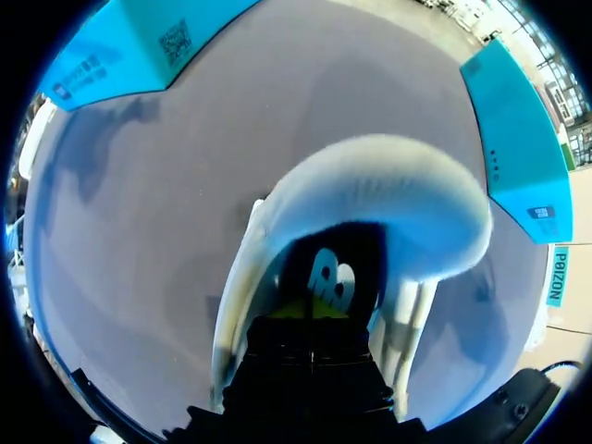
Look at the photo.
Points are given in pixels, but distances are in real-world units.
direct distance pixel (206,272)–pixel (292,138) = 12.0 centimeters.
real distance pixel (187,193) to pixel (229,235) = 4.8 centimeters.
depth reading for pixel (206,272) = 12.5 centimeters.
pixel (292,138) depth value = 14.0 centimeters.
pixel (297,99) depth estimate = 14.3 centimeters.
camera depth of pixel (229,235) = 13.0 centimeters.
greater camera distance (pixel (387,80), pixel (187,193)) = Pixel (387,80).
